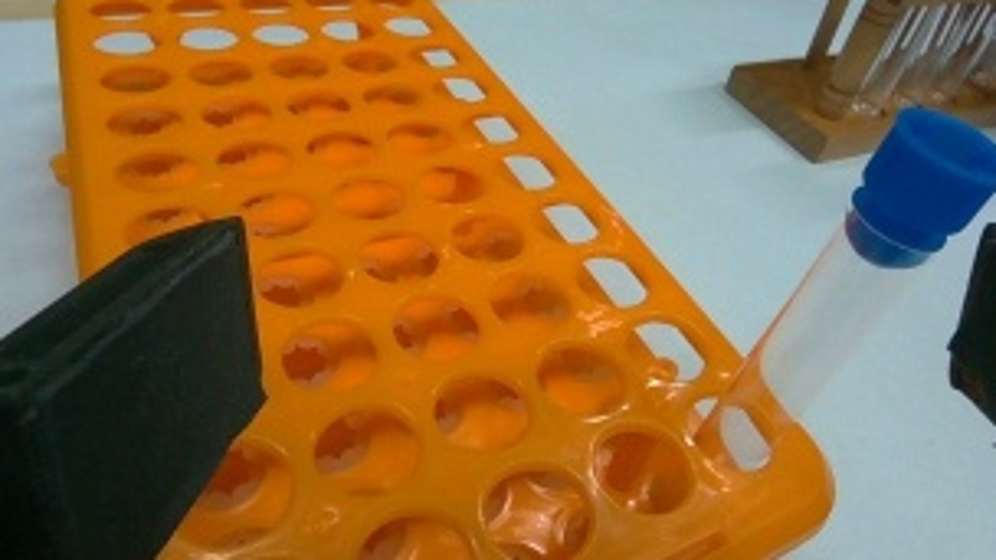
**Would you mind estimating how wide the blue cap at (938, 168) is, in centimeters? Format: JSON**
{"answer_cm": 1.9}

**How far back from the lens is the orange perforated plastic rack at (466, 469), in centimeters? Format: JSON**
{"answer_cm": 12.5}

**Between the blue cap at (938, 168) and the wooden rack at (794, 93), which is at greater depth? Format: JSON**
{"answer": "wooden rack"}

